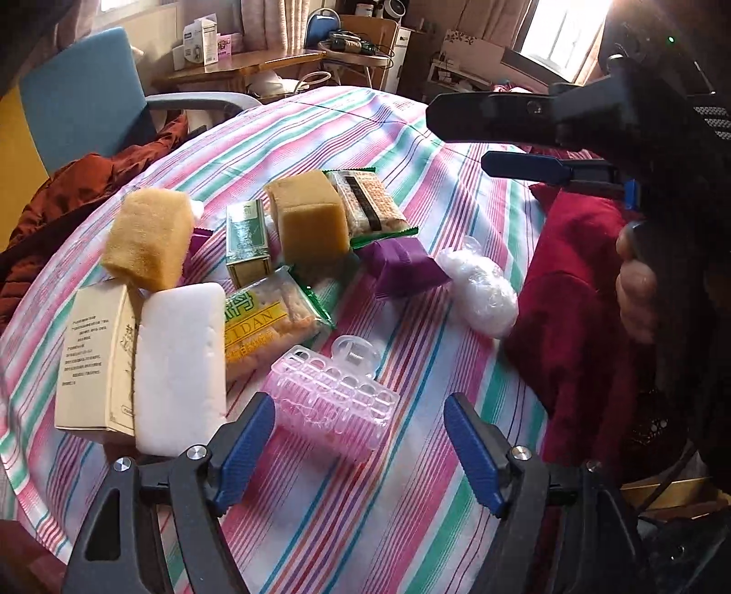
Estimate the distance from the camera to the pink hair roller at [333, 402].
12.9 cm.
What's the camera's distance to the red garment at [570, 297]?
It's about 15.2 cm away.
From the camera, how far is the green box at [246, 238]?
Roughly 18.3 cm.
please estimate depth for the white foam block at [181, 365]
12.6 cm, roughly.
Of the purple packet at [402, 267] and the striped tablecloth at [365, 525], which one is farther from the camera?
The purple packet is further.
